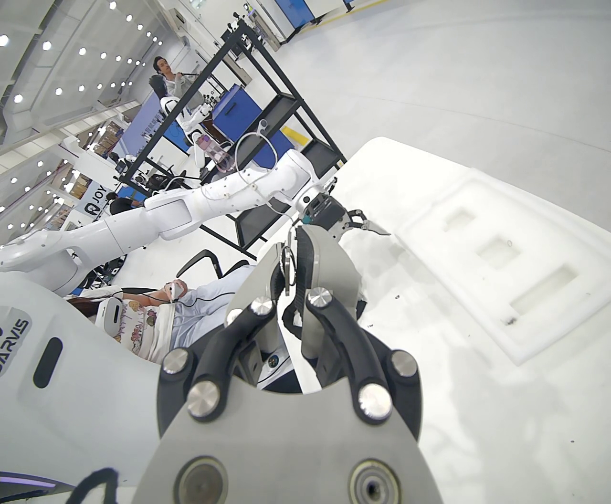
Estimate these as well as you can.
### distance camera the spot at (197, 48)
5.45 m.

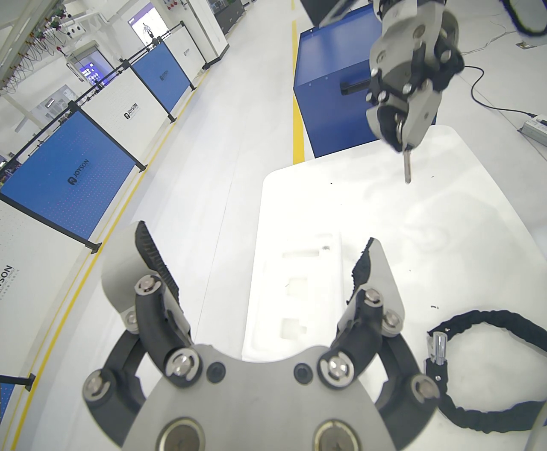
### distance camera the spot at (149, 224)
2.21 m.

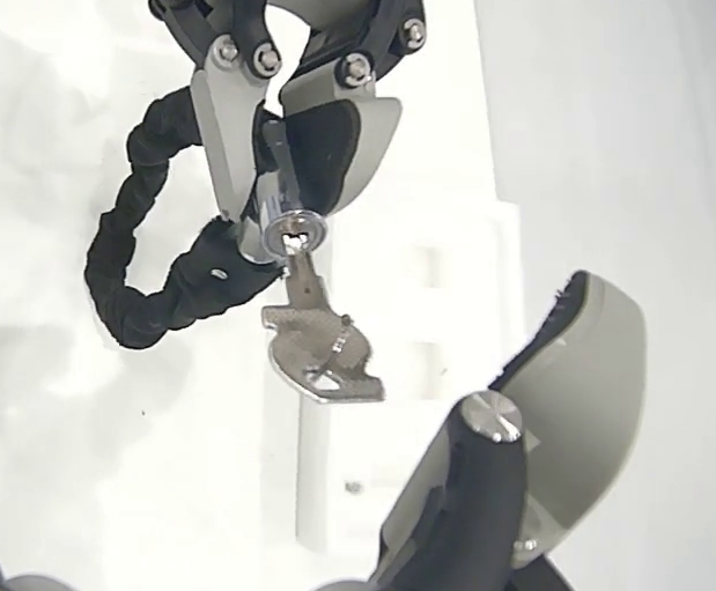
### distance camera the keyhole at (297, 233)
0.16 m.

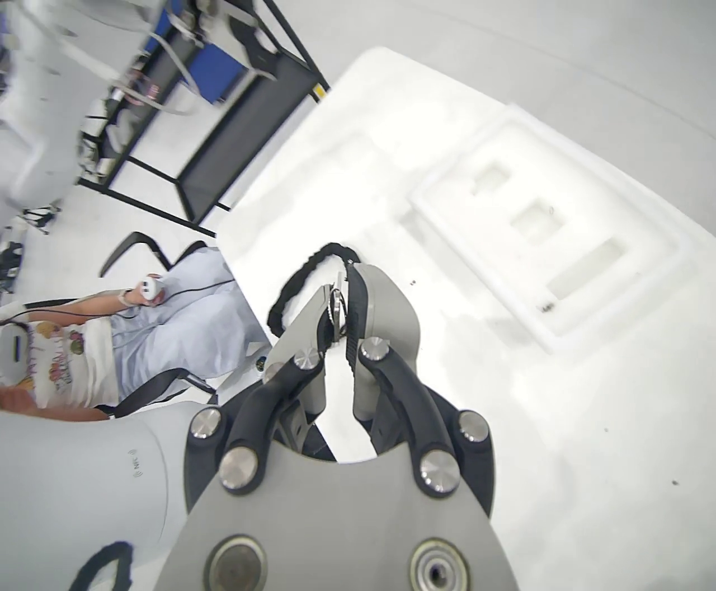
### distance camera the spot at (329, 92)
0.61 m.

